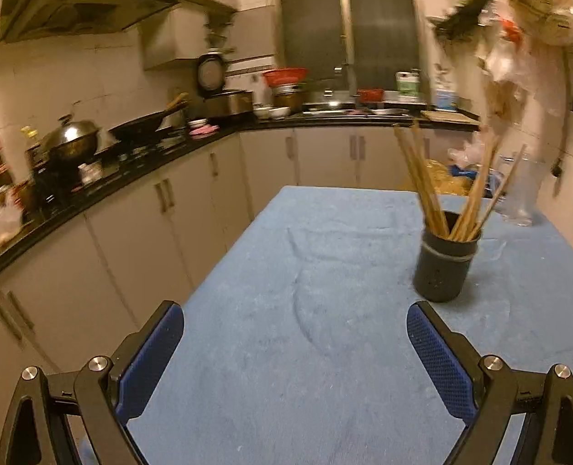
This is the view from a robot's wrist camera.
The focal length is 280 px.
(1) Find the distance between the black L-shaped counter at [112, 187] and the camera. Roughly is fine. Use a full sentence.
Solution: In camera coordinates, the black L-shaped counter at [112, 187] has a depth of 0.8 m.
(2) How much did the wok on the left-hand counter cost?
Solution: Can't tell from a photo.
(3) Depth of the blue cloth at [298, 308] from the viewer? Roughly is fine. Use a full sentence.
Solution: The camera sees the blue cloth at [298, 308] at a depth of 0.4 m.
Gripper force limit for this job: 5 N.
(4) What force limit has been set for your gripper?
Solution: My gripper force limit is set to 5 N.
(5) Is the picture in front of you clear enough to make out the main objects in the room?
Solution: Yes, the main objects are easy to make out, though the image is a little soft.
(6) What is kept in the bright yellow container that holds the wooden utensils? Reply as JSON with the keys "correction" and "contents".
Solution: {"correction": "the container is dark grey or black, not bright yellow", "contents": "long wooden utensils or sticks"}
